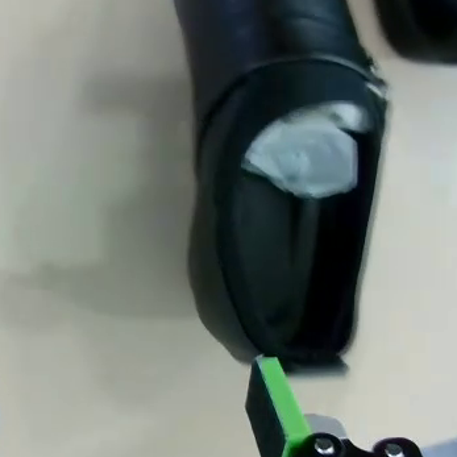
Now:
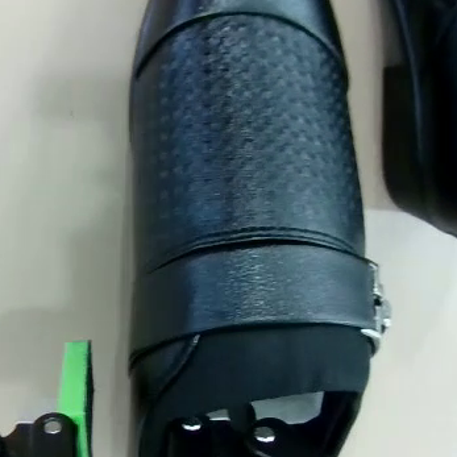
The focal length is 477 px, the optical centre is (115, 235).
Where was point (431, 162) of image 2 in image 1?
[412, 2]
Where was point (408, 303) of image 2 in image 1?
[426, 143]
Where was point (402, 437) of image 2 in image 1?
[446, 284]
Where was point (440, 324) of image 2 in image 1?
out of view
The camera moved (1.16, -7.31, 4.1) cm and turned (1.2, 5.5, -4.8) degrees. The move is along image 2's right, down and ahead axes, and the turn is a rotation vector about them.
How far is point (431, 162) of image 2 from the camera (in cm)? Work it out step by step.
Match in image 1: (412, 2)
Lens distortion: too large to triangulate
Estimated depth ≈ 16.7 cm
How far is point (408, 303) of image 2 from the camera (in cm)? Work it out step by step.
Match in image 1: (426, 143)
Lens distortion: too large to triangulate
Estimated depth ≈ 22.5 cm
